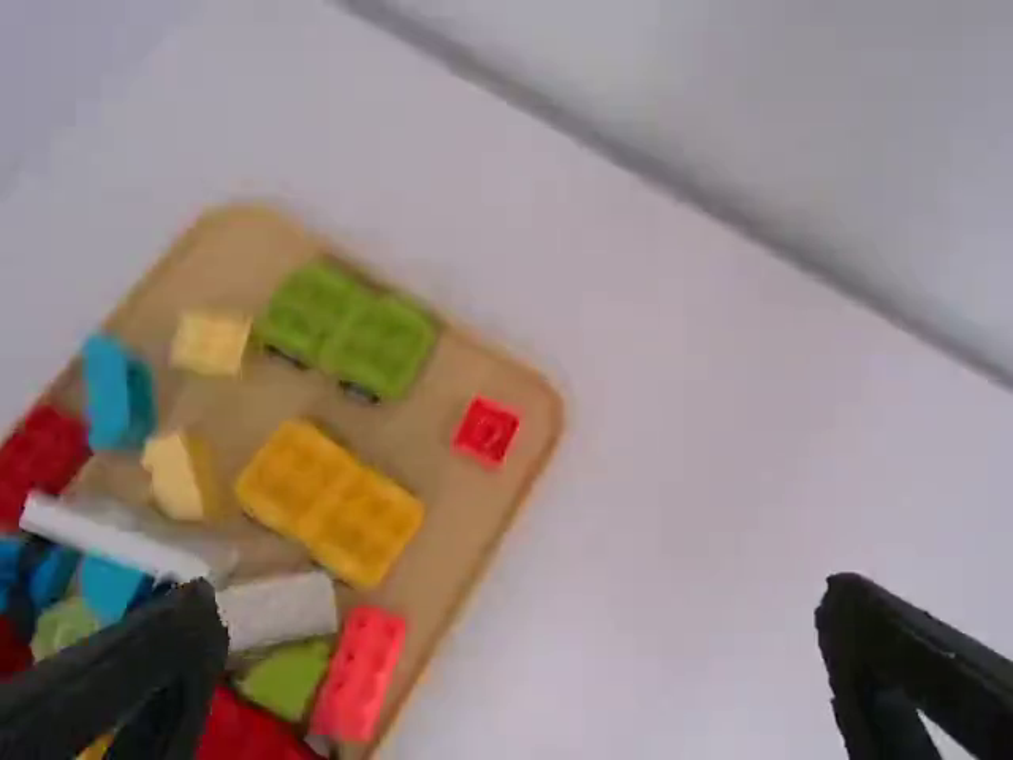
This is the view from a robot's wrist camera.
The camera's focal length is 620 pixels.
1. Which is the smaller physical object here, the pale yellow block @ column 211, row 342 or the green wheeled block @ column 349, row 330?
The pale yellow block
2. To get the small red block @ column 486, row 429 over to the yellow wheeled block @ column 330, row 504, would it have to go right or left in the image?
Left
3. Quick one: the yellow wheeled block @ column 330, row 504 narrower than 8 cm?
Yes
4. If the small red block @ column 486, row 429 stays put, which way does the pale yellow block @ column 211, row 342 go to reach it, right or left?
Right
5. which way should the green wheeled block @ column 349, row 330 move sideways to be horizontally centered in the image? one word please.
Right
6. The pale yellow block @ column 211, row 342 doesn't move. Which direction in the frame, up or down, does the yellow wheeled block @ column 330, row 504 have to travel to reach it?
Up
